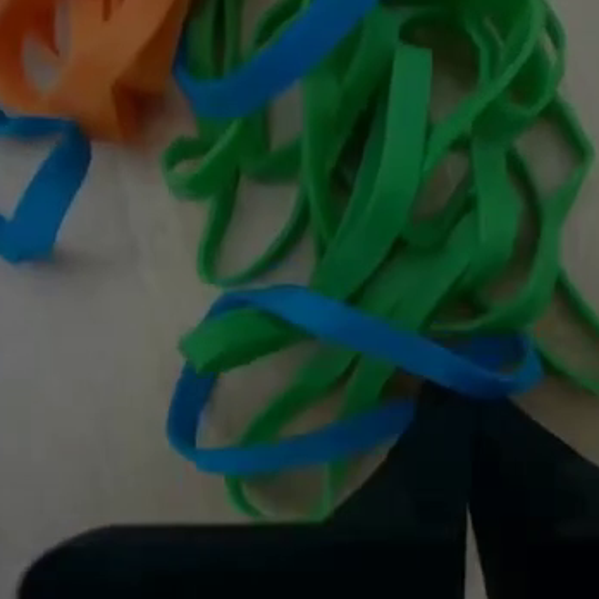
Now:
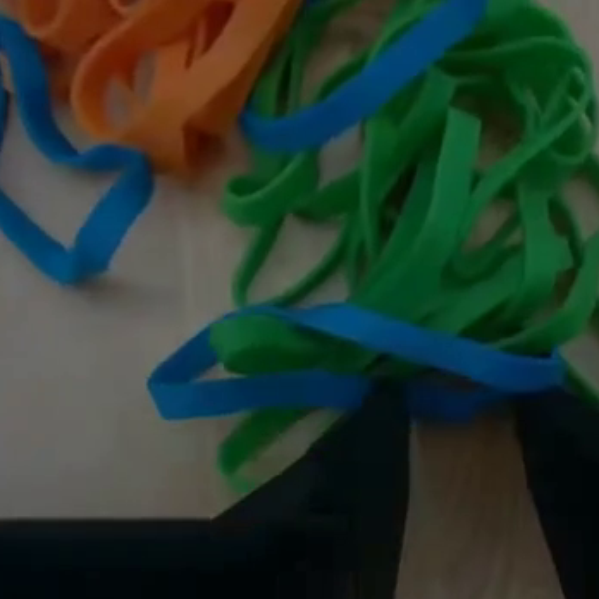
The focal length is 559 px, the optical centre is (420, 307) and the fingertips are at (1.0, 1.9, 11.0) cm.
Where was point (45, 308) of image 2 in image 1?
[3, 286]
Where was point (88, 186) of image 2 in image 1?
[22, 152]
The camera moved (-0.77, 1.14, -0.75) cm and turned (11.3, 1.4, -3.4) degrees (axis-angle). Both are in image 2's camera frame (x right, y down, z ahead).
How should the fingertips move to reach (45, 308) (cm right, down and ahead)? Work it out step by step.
In image 1: (3, 286)
Lens distortion: small
Without the rotation = (3, 286) rotated by (-11.3, -1.4, 3.4) degrees = (-23, 372)
Disparity in x = -23 - 45 = -68 px
Pixels from centre = -23 - 420 = -443 px
Depth = (focal length × move right - pixels from centre × move ahead) / disparity = (559 × (-0.77) - (-443) × (-0.75)) / (-68) = (-430.43 - 332.25) / (-68) = -762.68 / (-68) = 11.2 cm
Right of the camera = (x - centre x) × depth / focal length = (45 - 420) × 11.2 / 559 = -7.5 cm
Down from the camera = (y - centre y) × depth / focal length = (308 - 307) × 11.2 / 559 = 0.0 cm
Offset = (right, down, depth) - fingertips = (-7.5, 0.0, 11.2) - (1.0, 1.9, 11.0) = (-8.5, -1.9, 0.2) cm
If I closed now, would that point be between the fingertips? no
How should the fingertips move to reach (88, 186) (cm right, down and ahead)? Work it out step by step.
In image 1: (22, 152)
Lens distortion: small
Without the rotation = (22, 152) rotated by (-11.3, -1.4, 3.4) degrees = (23, 241)
Disparity in x = 23 - 88 = -65 px
Pixels from centre = 23 - 420 = -397 px
Depth = (focal length × move right - pixels from centre × move ahead) / disparity = (559 × (-0.77) - (-397) × (-0.75)) / (-65) = (-430.43 - 297.75) / (-65) = -728.18 / (-65) = 11.2 cm
Right of the camera = (x - centre x) × depth / focal length = (88 - 420) × 11.2 / 559 = -6.7 cm
Down from the camera = (y - centre y) × depth / focal length = (186 - 307) × 11.2 / 559 = -2.4 cm
Offset = (right, down, depth) - fingertips = (-6.7, -2.4, 11.2) - (1.0, 1.9, 11.0) = (-7.7, -4.3, 0.2) cm
If I closed now, would that point be between the fingertips? no
